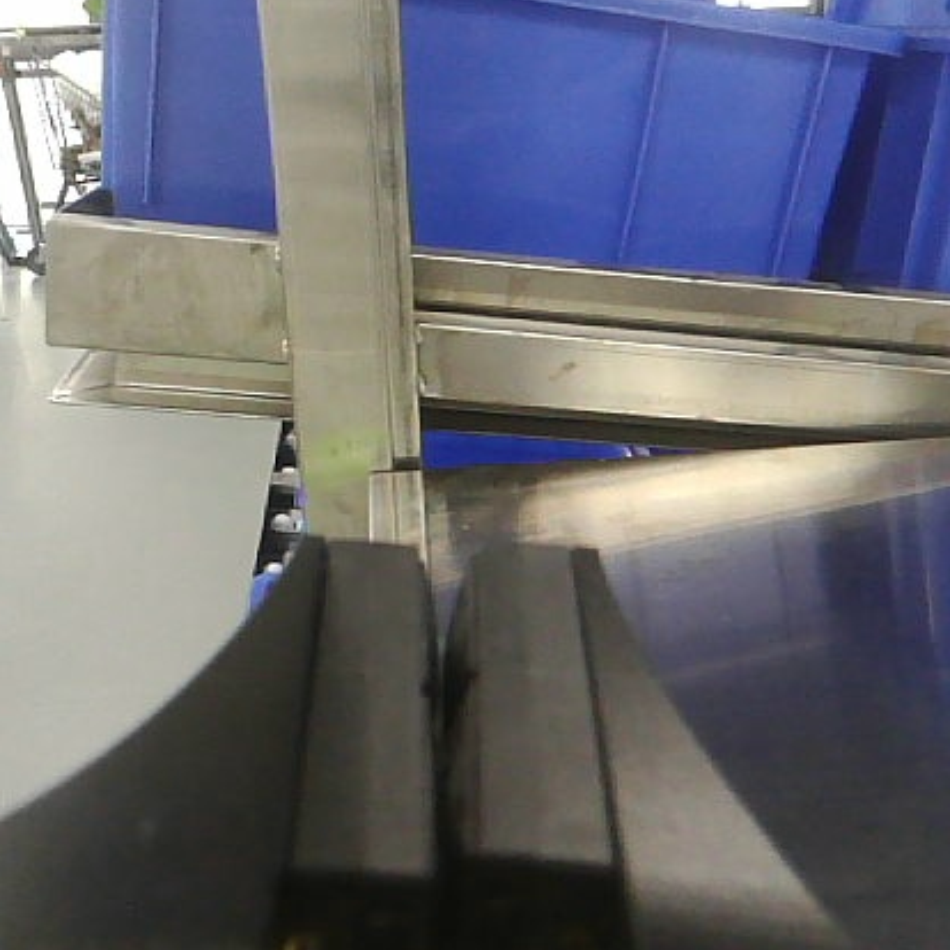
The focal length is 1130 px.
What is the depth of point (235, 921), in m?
0.062
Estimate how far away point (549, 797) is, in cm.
7.8
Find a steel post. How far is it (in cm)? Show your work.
Pixel: (336, 216)
Edges: (279, 214), (407, 206)
Apparent span = √((407 - 279)² + (214 - 206)²) = 128 px
True span ≈ 6.0 cm
Depth = focal length · true span / apparent span = 1130 · 6.0 / 128 = 53.0 cm
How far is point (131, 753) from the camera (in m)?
0.081
